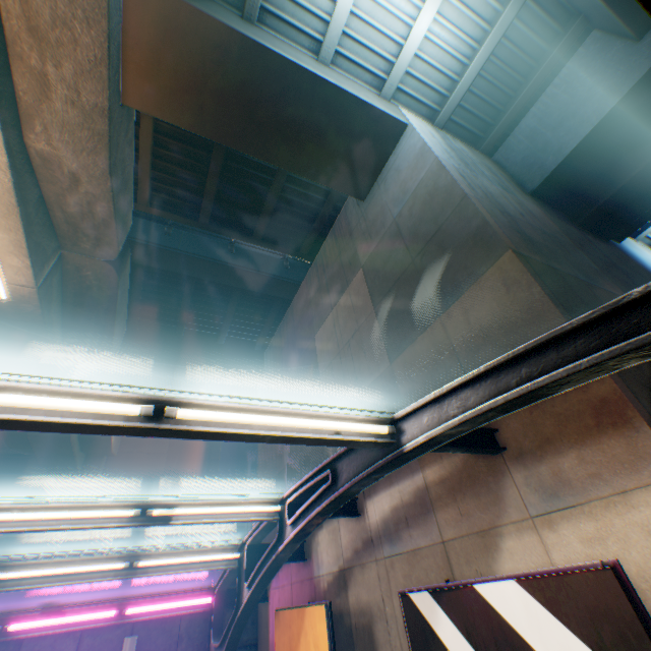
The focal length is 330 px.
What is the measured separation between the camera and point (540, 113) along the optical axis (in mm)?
8734

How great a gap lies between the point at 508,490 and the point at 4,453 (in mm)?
36077

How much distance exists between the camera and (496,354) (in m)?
4.42

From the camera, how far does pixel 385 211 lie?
7.91 meters

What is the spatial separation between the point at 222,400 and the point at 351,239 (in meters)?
13.7

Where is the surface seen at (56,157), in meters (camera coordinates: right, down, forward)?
(-5.46, -3.41, 6.60)

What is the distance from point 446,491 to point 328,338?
543 centimetres

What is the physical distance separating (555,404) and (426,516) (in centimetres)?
264

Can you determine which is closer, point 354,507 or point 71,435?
point 354,507

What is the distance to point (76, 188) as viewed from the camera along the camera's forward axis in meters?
7.30

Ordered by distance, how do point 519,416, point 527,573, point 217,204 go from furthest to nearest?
point 217,204 → point 519,416 → point 527,573

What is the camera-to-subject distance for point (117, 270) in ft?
32.5

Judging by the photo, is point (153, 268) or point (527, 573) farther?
point (153, 268)

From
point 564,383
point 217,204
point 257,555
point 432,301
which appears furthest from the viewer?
point 217,204

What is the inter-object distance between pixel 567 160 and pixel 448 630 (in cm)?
970

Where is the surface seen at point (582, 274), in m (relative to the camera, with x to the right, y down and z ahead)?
(4.37, -0.87, 5.54)

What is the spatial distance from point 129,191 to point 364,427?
9.29 meters

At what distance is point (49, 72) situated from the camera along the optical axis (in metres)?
5.59

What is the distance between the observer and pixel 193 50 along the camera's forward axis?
20.4 ft

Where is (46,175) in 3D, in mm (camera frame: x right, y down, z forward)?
(-5995, -3221, 6988)

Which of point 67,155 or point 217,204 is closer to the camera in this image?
point 67,155

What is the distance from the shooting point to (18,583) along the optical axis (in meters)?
5.94

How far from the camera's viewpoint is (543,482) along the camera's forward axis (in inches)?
141
